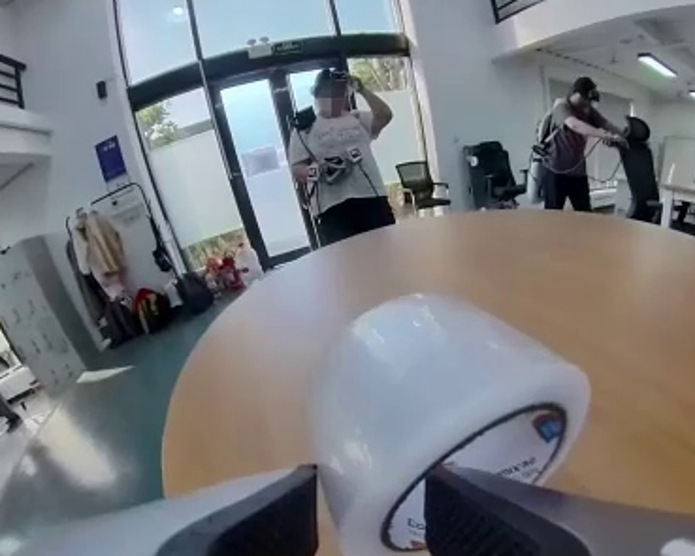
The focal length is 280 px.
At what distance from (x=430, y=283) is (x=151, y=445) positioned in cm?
165.6

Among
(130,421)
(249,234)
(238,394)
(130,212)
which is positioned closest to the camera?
(238,394)

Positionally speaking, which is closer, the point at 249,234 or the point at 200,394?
the point at 200,394

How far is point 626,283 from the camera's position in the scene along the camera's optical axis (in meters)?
0.282

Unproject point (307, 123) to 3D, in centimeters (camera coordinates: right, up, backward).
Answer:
(-23.0, 88.0, -157.2)

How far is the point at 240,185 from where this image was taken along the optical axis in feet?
10.559

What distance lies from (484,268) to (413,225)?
0.353 meters

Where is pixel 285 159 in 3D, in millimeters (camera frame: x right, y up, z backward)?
(-723, 1390, -3281)

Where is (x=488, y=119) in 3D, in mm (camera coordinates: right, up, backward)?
(1810, 2187, -3409)

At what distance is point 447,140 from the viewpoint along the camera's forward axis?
11.116 feet

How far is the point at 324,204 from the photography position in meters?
1.652

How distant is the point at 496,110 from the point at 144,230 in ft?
14.636

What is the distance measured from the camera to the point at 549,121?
1837 millimetres

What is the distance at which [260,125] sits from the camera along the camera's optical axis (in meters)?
3.107

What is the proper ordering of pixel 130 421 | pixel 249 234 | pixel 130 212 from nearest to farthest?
1. pixel 130 421
2. pixel 130 212
3. pixel 249 234

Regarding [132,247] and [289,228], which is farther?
[289,228]

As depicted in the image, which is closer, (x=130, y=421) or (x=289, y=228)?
(x=130, y=421)

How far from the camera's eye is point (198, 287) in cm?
277.3

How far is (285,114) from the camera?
10.240 ft

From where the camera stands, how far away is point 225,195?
3.201m

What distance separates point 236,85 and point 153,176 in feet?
4.364

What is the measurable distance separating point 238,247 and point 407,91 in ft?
9.355

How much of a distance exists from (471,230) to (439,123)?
338.3 cm
